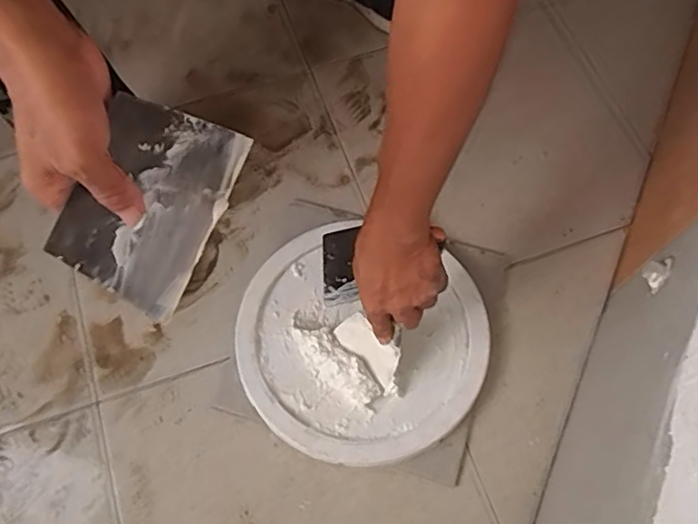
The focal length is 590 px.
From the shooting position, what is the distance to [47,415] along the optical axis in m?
0.71

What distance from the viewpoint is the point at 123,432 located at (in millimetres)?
702

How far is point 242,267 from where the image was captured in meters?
0.79

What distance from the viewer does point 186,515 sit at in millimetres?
659

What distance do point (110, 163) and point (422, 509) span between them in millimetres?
509

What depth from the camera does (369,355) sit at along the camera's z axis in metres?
0.69

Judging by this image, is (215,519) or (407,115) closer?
(407,115)

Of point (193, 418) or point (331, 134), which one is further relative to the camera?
point (331, 134)

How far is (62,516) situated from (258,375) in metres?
0.28

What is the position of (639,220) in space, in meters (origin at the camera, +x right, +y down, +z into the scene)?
(0.387, -0.054, 0.789)

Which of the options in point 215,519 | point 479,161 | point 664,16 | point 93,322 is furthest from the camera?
point 664,16

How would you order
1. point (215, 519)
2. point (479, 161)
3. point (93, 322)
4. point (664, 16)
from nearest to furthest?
point (215, 519)
point (93, 322)
point (479, 161)
point (664, 16)

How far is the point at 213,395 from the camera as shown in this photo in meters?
0.72

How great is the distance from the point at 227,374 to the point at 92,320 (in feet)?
0.66

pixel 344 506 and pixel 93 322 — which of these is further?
pixel 93 322

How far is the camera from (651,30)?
1084 millimetres

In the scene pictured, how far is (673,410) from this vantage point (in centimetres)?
43.1

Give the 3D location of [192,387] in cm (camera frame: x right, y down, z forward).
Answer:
(-19.6, 15.8, 72.3)

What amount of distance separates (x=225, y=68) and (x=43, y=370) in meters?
0.54

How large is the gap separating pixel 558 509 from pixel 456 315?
0.813ft

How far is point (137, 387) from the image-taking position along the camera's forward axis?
28.54 inches

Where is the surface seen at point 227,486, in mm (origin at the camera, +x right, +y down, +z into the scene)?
(-142, 263, 672)

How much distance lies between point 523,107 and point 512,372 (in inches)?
15.79
